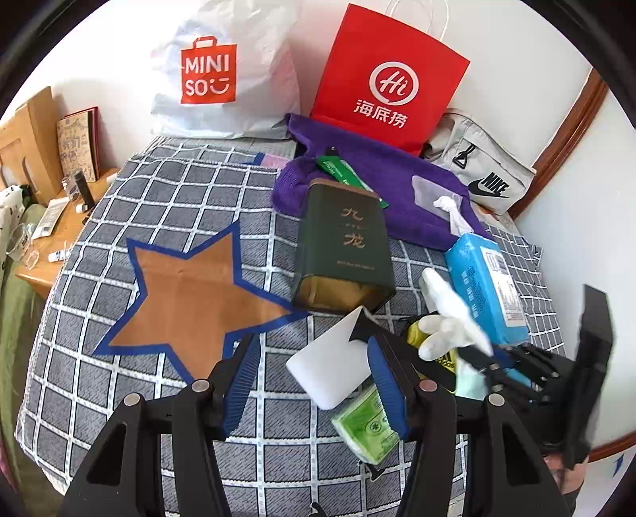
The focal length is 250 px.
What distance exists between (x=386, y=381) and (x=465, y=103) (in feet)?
2.10

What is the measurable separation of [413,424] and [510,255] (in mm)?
555

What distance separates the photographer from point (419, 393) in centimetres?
7.0

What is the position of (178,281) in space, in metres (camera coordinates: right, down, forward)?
(-0.126, 0.004, 0.203)

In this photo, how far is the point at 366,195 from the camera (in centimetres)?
24.3

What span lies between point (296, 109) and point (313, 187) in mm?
225

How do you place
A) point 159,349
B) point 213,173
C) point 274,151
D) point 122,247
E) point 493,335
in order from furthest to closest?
point 274,151, point 213,173, point 493,335, point 122,247, point 159,349

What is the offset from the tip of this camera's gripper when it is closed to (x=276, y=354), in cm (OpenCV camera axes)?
(-3.1, 3.1, 6.7)

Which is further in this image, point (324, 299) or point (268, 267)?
point (268, 267)

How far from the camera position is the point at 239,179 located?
295mm

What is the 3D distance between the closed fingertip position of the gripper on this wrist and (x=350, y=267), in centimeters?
7.6

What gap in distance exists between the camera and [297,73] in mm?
317

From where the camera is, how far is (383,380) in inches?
3.49

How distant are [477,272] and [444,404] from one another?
257 millimetres

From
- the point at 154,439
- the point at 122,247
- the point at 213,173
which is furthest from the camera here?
the point at 213,173

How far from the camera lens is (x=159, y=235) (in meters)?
0.22

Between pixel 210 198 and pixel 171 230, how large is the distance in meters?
0.07

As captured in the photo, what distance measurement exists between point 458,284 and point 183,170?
407mm

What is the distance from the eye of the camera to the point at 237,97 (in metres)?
0.25

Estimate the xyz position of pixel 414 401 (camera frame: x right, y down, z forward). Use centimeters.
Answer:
(3.3, 4.1, 6.8)

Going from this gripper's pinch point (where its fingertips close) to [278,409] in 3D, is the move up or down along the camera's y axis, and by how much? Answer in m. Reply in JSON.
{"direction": "down", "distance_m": 0.071}

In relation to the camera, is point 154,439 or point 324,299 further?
point 324,299

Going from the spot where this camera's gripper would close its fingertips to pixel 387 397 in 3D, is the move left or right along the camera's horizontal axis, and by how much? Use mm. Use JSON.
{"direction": "right", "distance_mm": 28}

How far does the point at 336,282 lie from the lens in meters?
0.18

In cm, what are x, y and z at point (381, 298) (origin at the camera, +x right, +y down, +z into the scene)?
(5.8, 1.8, 20.5)

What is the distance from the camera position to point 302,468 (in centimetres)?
15.1

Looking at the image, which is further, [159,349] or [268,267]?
[268,267]
